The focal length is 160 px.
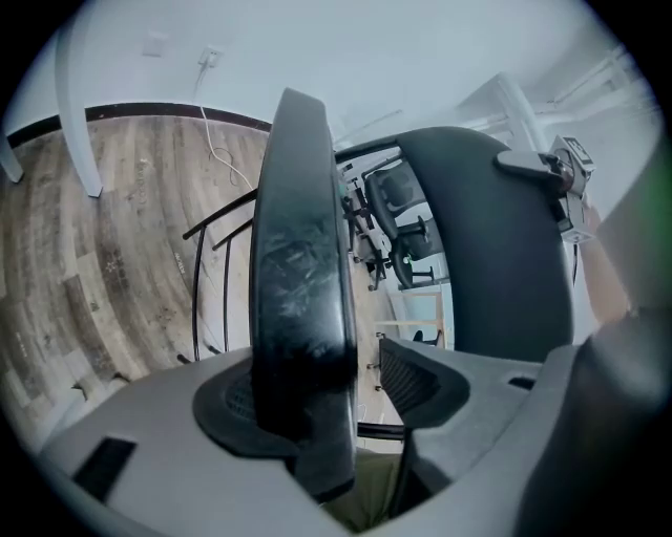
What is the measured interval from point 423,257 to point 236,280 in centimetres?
186.1

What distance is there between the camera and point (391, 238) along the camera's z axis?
3.893ft

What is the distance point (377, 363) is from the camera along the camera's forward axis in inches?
64.82

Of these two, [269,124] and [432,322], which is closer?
[269,124]

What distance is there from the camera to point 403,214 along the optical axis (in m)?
1.763

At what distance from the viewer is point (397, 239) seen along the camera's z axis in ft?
4.923

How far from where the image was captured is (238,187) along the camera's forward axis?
2.420ft

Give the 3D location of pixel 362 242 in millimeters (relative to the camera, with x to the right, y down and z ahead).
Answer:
(335, -274, 1853)

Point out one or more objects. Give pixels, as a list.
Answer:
- seat [299,262]
- backrest [492,242]

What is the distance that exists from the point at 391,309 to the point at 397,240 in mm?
1238

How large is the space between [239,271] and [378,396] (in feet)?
6.678

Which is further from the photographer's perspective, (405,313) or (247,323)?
(405,313)

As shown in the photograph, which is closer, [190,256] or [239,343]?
[190,256]

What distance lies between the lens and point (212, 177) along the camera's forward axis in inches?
24.34

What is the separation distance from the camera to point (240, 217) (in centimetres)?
73.6

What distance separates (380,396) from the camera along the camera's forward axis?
1.582 meters

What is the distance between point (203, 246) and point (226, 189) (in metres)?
0.334

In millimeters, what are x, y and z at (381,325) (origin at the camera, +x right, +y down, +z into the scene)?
(603, 772, 1908)
